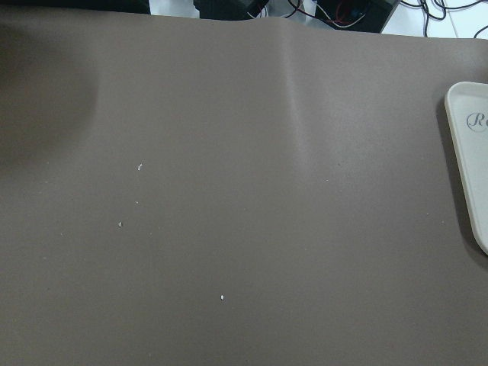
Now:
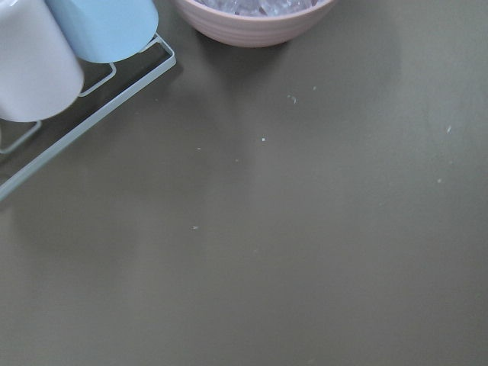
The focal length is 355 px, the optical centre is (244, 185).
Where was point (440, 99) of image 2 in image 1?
[133, 137]
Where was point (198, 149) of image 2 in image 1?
out of view
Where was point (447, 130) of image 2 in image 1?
[138, 168]
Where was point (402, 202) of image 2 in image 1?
[72, 252]
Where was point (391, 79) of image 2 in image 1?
[81, 121]
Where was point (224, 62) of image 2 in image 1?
out of view
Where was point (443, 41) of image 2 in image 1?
[145, 80]
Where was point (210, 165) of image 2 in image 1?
out of view
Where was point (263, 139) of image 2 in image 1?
out of view
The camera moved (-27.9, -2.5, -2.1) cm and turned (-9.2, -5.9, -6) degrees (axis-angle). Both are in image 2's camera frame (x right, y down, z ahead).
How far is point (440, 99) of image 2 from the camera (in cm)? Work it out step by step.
Same point in image 1: (133, 137)
Lens distortion: small
With the camera's turn undone = (133, 137) rotated by (9.2, 5.9, 6) degrees = (177, 70)
Shift in x = 177 - 440 = -263 px
Pixels from centre = 177 - 244 = -67 px
Depth = (focal length * move right - pixels from centre * move ahead) / shift = (355 * (-27.9) - (-67) * (-2.1)) / (-263) = (-9904.5 - 140.7) / (-263) = -10045.2 / (-263) = 38.2 cm
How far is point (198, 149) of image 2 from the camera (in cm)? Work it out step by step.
Same point in image 1: out of view, so can't triangulate
Depth: about 35.4 cm
